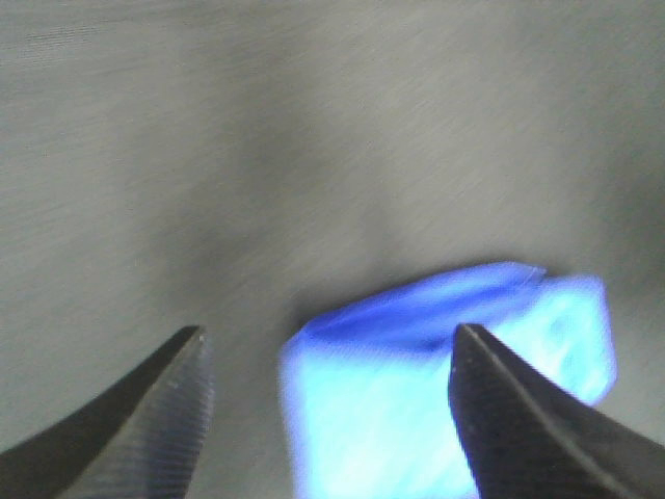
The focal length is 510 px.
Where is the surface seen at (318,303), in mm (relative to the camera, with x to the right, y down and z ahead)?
(-7, 46, 308)

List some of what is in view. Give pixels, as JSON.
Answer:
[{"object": "towel", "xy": [442, 385]}]

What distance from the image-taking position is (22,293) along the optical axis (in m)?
0.279

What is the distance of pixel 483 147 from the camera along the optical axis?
0.332 m

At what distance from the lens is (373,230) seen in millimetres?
316

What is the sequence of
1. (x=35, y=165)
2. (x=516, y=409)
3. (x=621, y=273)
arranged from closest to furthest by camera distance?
(x=516, y=409), (x=35, y=165), (x=621, y=273)

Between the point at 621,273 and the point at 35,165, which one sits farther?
the point at 621,273

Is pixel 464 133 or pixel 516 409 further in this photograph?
pixel 464 133

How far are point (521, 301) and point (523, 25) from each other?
180 millimetres

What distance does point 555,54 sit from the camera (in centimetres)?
34.3

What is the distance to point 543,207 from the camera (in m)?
0.338

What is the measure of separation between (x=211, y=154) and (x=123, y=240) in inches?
2.72

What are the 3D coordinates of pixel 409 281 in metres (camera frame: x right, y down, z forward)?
(0.049, 0.034, 0.319)

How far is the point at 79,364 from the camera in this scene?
28.4cm

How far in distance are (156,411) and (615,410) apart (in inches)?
13.76

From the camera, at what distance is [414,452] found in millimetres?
284

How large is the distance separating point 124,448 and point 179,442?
2.7 cm

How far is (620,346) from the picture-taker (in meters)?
0.345
